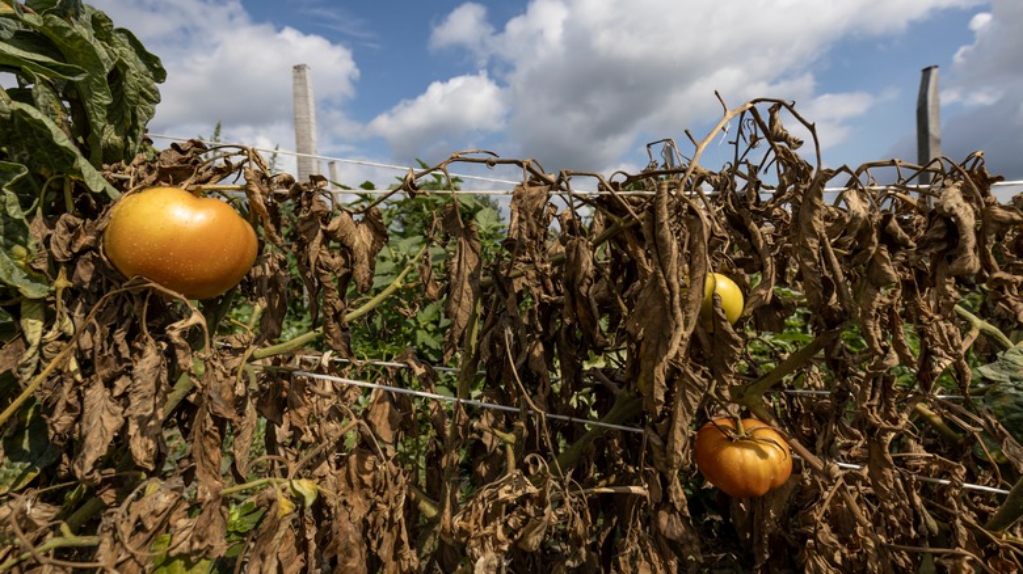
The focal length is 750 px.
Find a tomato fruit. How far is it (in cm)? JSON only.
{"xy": [180, 241], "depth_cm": 47.6}
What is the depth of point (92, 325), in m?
0.511
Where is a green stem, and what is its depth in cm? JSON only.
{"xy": [348, 317], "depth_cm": 57.5}
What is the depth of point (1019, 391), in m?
0.557
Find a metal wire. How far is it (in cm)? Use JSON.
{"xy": [556, 418], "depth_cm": 58.9}
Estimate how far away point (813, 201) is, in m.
0.452
